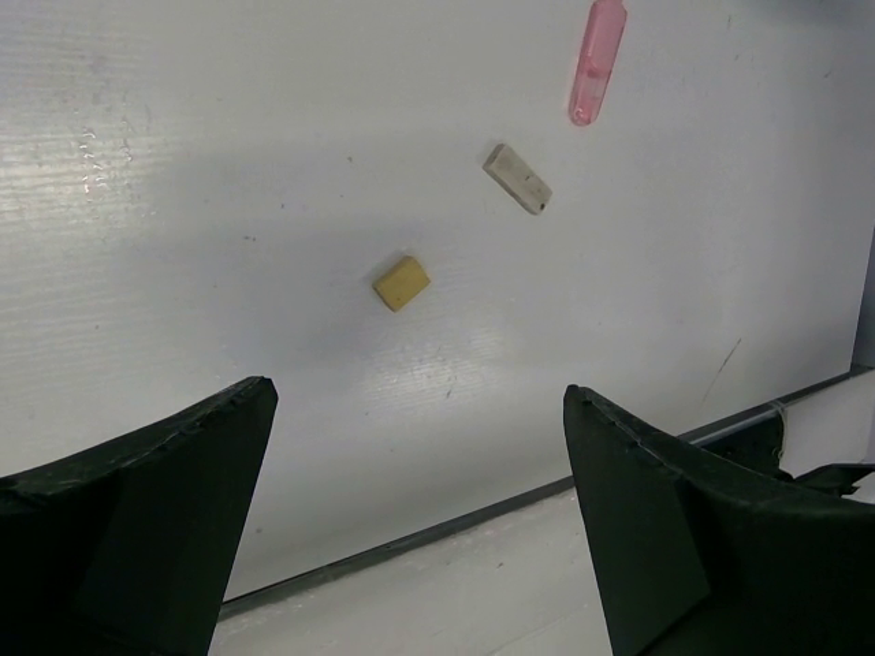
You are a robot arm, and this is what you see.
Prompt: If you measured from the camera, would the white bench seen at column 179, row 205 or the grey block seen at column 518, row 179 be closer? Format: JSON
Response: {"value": "white bench"}

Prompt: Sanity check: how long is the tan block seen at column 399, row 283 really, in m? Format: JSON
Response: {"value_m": 0.035}

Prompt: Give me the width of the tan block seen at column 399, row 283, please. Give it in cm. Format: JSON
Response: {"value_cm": 2.4}

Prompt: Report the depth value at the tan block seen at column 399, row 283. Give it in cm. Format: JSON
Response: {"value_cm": 35.2}

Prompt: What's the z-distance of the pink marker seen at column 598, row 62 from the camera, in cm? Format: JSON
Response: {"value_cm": 37.7}

